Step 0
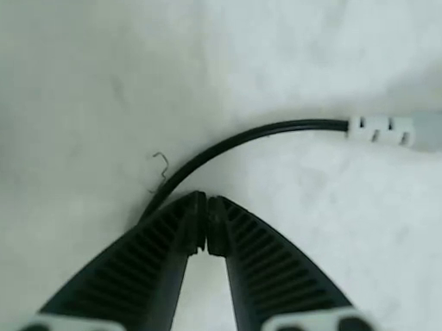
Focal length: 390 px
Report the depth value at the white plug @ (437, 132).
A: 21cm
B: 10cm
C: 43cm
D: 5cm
B
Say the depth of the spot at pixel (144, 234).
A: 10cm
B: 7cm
A
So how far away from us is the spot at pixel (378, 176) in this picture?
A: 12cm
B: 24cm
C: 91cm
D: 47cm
A
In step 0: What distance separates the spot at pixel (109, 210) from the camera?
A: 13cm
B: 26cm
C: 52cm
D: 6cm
A
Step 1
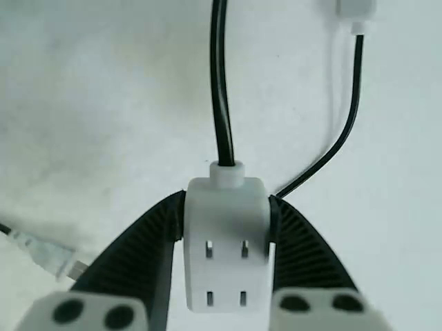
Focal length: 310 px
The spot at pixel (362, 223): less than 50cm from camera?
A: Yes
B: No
A
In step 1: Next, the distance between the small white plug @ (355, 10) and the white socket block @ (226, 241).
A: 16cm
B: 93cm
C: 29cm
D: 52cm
A
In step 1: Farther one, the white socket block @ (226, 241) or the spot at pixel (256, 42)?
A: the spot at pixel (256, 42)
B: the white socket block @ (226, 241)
A
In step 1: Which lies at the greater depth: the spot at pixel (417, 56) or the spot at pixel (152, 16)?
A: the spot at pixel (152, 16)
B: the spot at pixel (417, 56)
B
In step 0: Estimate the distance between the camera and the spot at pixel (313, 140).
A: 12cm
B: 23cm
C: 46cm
A
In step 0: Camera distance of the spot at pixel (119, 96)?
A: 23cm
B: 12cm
B
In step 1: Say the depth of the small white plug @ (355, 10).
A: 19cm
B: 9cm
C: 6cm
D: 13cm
A
